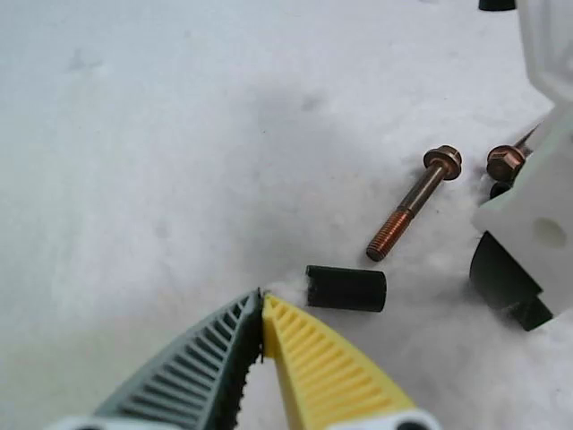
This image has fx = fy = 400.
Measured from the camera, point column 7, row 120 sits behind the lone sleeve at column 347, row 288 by 5.6 cm.
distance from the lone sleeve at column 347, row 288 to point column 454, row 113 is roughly 13.7 cm
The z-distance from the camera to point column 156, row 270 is 18.4 cm.
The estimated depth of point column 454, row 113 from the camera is 24.0 cm.
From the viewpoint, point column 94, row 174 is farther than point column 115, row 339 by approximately 4.1 cm.
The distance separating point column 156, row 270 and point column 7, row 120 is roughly 13.0 cm.
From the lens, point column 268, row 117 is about 23.3 cm away.
